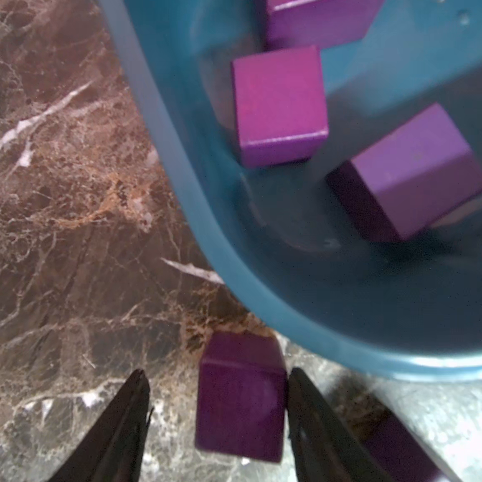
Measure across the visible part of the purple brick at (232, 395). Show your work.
Real size ≈ 2.7 cm
Endpoints: (197, 393), (285, 399)
Size in the image = √((285 − 197)² + (399 − 393)²) = 88 px
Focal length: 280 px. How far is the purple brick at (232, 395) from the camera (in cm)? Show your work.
Depth = focal length × real size / size in the image = 280 × 2.7 / 88 = 8.6 cm
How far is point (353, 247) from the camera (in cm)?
11.1
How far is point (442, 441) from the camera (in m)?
0.109
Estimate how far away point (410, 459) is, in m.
0.092
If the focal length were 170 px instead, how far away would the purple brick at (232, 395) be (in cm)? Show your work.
Depth = focal length × real size / size in the image = 170 × 2.7 / 88 = 5.2 cm
